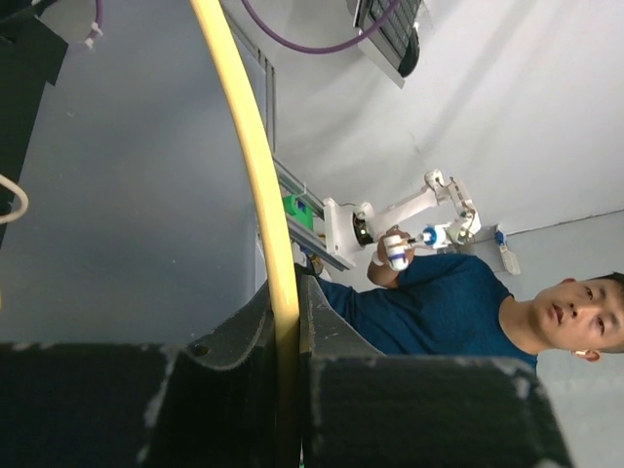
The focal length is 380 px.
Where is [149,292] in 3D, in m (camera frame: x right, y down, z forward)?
(-0.194, 0.067, 0.458)

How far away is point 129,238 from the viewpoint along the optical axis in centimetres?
44.8

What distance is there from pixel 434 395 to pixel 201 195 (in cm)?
58.9

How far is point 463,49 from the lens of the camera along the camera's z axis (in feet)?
3.28

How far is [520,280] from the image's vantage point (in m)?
2.04

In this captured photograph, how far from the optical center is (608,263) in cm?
188.5

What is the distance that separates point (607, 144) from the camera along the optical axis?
1.41 meters

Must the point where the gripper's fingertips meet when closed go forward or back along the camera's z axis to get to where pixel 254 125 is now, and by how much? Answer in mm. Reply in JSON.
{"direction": "back", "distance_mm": 58}

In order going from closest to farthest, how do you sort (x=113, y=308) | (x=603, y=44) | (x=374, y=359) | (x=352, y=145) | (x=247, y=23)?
(x=374, y=359) < (x=113, y=308) < (x=247, y=23) < (x=603, y=44) < (x=352, y=145)

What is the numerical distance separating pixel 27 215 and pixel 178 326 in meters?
0.21

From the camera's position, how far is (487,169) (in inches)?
60.53

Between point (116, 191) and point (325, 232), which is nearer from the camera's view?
point (116, 191)

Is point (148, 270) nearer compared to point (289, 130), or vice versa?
point (148, 270)

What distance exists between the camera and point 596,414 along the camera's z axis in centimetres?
165.3

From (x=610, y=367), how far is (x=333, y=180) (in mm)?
1492

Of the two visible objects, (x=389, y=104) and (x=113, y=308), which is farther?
(x=389, y=104)

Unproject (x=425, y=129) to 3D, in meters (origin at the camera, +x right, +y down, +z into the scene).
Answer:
(0.391, -0.365, 1.293)

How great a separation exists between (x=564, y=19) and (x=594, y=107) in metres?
0.43

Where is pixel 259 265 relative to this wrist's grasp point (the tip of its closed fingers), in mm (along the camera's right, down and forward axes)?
(-84, 34, 532)

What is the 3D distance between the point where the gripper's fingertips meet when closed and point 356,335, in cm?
6.3

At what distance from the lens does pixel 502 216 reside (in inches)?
76.32

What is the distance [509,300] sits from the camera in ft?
3.18

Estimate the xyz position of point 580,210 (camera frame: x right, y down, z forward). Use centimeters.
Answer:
(135.7, -13.3, 189.7)

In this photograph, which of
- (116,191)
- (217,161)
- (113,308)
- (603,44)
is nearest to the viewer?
(113,308)

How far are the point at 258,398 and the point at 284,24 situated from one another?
0.99 metres

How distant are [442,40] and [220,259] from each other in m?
0.82

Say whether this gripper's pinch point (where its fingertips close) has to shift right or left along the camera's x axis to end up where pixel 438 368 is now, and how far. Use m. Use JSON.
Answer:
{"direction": "right", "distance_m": 0.018}
